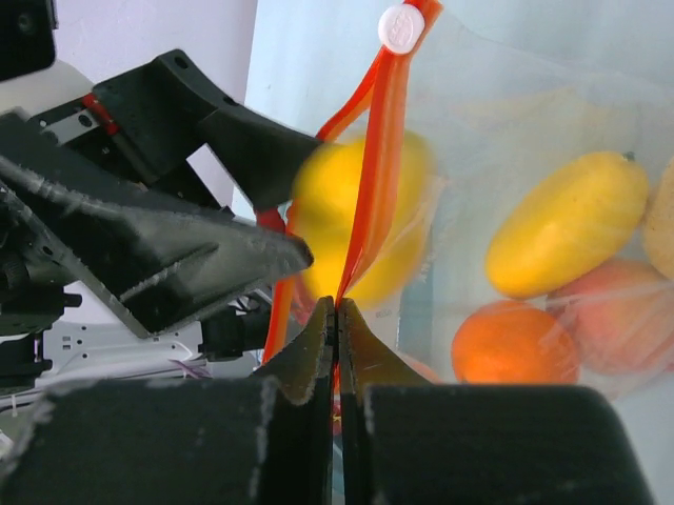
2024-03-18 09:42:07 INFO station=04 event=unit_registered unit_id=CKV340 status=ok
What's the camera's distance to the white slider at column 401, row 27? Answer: 14.9 cm
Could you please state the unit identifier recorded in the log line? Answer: The recorded unit identifier is CKV340.
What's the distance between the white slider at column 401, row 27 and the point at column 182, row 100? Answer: 12.9 cm
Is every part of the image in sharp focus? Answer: No, the yellow object near the gripper on the left appears blurred.
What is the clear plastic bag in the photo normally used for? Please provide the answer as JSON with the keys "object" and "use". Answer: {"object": "clear plastic bag", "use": "holding and storing items"}
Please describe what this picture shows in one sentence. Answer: The picture shows black robotic grippers at a clear plastic bag with an orange edge, with yellow, orange and reddish fruit-like objects in view on a pale surface.
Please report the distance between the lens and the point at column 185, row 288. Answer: 17.1 cm
